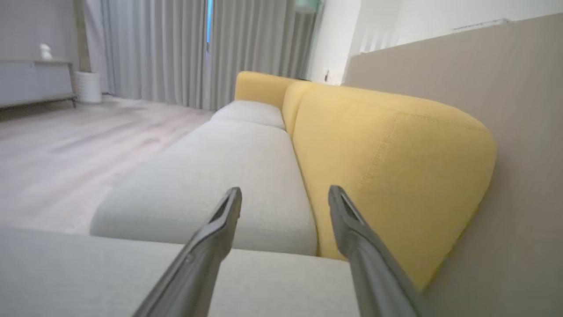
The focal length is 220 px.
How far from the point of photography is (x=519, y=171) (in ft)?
1.40

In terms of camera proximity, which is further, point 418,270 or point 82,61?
point 82,61

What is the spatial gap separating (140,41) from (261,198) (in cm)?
363.7

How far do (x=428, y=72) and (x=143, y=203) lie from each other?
96.8cm

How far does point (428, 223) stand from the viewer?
48.0cm

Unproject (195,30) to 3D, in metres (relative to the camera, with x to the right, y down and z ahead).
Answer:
(-1.193, -2.027, 2.974)

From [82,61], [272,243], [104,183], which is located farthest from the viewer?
[82,61]

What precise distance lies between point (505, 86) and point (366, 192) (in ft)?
1.36

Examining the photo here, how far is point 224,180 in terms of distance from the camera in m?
0.64

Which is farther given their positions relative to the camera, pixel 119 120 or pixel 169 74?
pixel 169 74

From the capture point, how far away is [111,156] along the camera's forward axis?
144.3cm

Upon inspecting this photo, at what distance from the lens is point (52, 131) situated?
164.9cm

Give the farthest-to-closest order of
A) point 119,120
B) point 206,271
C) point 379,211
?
point 119,120, point 379,211, point 206,271

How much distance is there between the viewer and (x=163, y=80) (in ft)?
10.52

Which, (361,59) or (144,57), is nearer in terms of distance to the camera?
(361,59)

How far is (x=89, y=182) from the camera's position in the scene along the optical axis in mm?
1139

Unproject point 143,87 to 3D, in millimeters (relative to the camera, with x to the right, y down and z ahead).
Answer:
(-2088, -1333, 3228)

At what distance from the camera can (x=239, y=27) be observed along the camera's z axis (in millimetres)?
2988

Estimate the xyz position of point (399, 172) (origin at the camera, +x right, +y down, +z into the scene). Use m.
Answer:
(0.234, -0.008, 0.429)

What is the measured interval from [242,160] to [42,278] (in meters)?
0.59

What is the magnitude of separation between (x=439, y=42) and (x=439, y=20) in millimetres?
557

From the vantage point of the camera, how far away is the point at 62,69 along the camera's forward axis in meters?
2.07

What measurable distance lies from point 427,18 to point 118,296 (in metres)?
1.66
